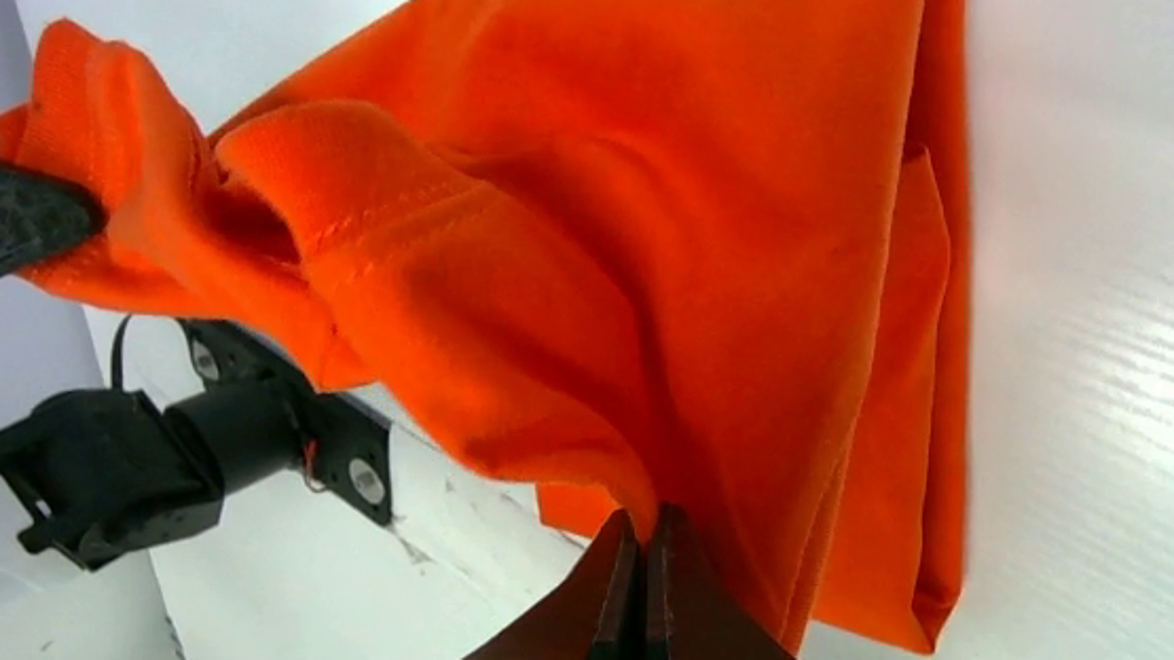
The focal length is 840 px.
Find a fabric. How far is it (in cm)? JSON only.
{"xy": [622, 197], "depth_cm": 15.7}
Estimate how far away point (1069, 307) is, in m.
0.23
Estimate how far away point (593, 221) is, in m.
0.16
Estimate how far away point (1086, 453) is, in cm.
24.0
